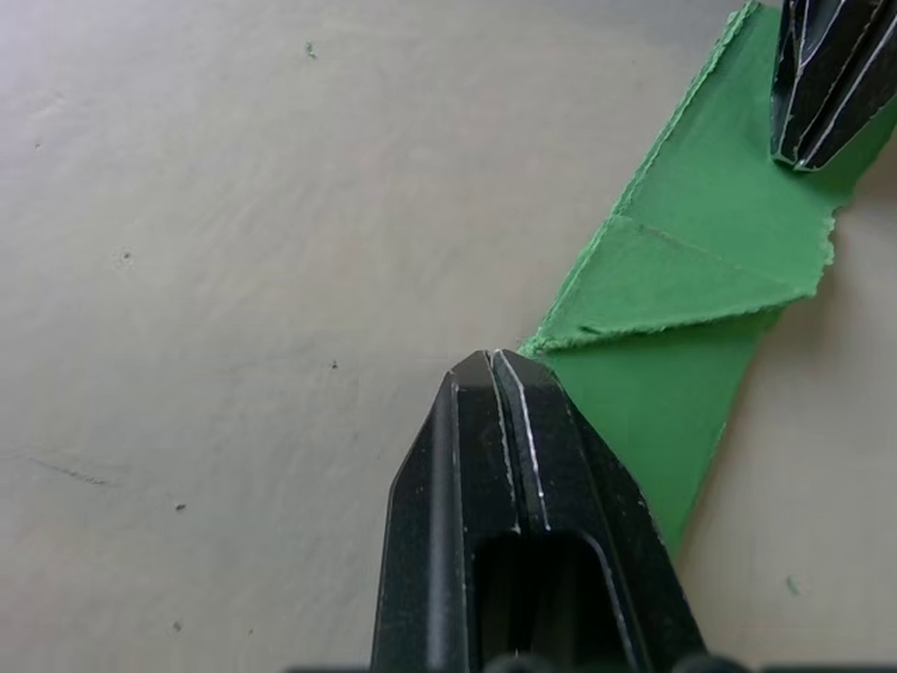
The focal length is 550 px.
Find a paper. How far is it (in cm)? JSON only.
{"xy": [711, 241], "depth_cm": 11.6}
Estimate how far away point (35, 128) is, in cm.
11.6
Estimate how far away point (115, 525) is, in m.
0.086
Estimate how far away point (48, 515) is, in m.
0.085
